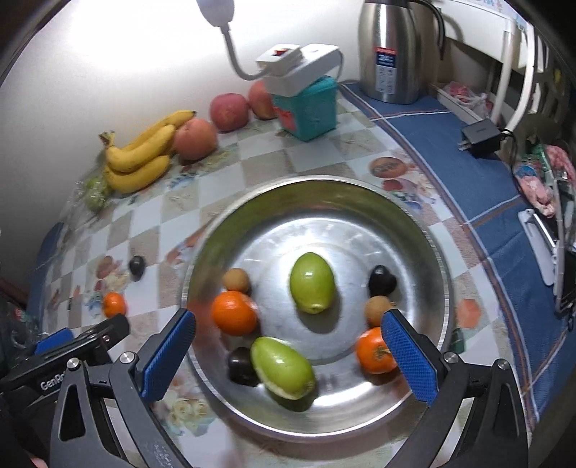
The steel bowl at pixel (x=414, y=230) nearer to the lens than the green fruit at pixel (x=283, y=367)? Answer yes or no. no
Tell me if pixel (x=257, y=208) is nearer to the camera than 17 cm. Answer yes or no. no
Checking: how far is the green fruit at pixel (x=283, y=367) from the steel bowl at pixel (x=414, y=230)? 157 mm
